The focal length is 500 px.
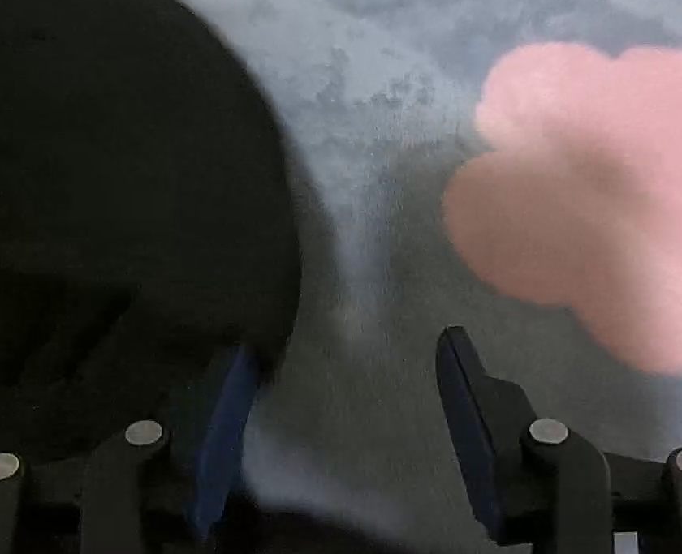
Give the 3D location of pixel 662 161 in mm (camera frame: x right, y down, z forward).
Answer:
(120, -40, 156)

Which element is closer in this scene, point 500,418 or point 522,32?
point 500,418

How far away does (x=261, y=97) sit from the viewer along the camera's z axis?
19.4 centimetres

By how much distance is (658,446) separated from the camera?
136 millimetres

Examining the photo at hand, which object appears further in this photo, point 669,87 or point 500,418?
point 669,87

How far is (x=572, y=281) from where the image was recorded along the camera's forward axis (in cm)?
15.6

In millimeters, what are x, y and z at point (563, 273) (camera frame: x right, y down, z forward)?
(74, 0, 157)

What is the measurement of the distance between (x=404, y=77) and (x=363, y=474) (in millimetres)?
149

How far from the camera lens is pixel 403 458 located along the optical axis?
0.154 meters

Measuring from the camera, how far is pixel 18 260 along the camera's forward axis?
0.420 ft

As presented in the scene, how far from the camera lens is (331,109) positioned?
190 millimetres

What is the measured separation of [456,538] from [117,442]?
0.116 metres

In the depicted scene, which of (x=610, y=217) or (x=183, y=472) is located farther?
(x=610, y=217)

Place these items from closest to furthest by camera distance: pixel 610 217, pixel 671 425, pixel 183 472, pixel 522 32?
pixel 183 472 → pixel 671 425 → pixel 610 217 → pixel 522 32

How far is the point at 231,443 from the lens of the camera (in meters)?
0.094

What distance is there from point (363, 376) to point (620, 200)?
109mm

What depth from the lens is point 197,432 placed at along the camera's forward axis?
0.277 feet

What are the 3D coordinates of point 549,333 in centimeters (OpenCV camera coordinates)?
(6.7, 2.0, 15.4)

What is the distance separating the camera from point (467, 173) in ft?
0.568

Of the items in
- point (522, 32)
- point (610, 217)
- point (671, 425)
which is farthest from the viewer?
point (522, 32)

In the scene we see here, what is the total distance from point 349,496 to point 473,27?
187 millimetres

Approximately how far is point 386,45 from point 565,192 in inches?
3.76

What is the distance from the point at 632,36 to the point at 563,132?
0.206 feet
